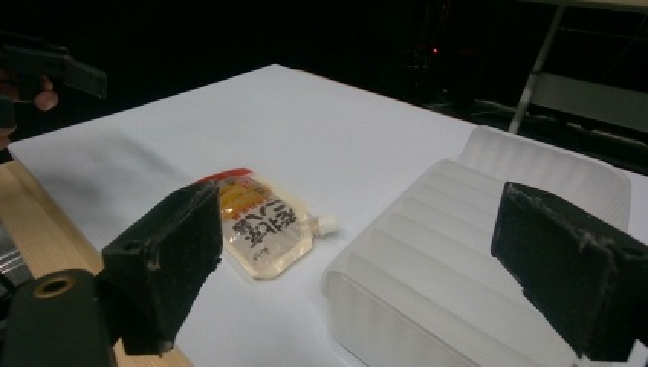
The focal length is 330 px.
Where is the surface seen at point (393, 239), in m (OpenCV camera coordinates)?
(0.053, 0.042, 0.250)

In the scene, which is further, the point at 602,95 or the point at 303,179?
the point at 602,95

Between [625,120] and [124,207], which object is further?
[625,120]

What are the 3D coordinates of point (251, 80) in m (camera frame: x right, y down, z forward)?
(-0.147, -0.209, 0.675)

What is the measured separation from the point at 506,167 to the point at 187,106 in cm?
49.6

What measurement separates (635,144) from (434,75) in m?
1.07

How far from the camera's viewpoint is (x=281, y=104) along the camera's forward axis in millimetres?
581

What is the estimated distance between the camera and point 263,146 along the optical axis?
1.527 feet

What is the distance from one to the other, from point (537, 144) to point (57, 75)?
1.477 ft

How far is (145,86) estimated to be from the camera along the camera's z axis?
983mm

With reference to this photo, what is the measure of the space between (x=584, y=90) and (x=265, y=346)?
4.852ft

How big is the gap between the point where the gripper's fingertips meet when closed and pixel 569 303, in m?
0.06

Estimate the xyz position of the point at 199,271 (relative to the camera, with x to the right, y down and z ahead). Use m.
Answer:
(-0.030, 0.021, 0.080)

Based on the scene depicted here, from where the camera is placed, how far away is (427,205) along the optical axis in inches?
11.05

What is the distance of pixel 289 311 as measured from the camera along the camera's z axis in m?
0.26

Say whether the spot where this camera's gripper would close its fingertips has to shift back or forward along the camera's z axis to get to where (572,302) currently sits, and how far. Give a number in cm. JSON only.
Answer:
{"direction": "back", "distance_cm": 4.5}

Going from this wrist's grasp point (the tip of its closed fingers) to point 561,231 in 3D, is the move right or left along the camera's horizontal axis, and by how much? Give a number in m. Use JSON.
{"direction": "right", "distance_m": 0.041}

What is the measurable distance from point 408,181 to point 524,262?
0.33 metres

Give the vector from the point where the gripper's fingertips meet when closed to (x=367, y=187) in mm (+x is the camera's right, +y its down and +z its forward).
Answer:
(43, -2, 280)

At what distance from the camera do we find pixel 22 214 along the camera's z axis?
14.59 inches

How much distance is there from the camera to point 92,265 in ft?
1.02

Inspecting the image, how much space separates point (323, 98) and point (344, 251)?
1.380 feet

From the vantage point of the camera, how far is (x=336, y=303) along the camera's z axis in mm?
203

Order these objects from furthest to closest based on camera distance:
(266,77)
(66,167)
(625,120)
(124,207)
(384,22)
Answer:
(384,22)
(625,120)
(266,77)
(66,167)
(124,207)

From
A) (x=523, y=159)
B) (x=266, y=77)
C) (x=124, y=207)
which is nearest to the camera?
(x=523, y=159)

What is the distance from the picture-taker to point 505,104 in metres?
1.94

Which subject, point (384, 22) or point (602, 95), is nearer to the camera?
point (602, 95)
